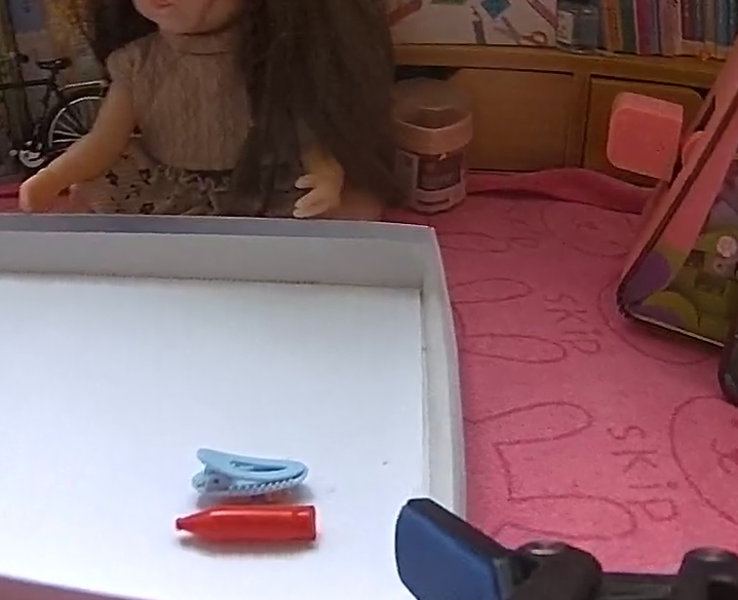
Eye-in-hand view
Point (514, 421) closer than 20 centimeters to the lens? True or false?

false

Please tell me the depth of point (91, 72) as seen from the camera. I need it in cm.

Roughly 49.3 centimeters.

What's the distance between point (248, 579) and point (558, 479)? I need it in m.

About 0.122 meters apart.

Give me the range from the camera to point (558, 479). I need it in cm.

28.0 centimeters.

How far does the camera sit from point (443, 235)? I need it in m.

0.448 meters, roughly.

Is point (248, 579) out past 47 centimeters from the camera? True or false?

false

